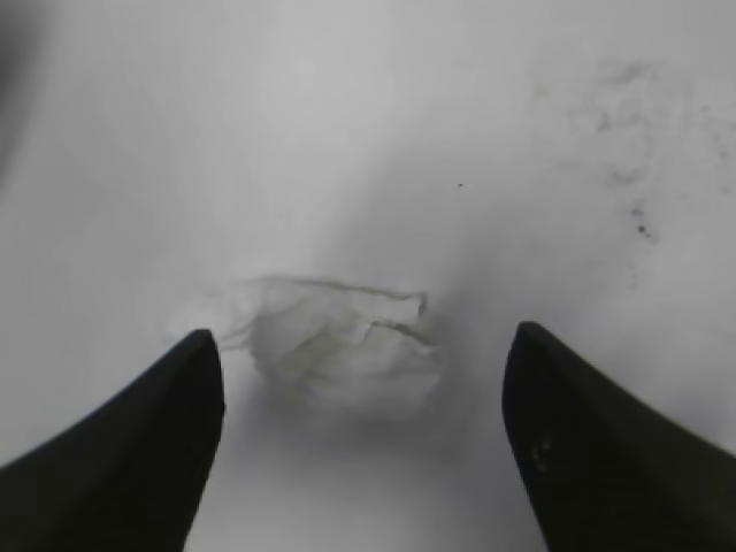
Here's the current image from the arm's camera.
fingertip approach offset of the wad at (334,350)	3 cm
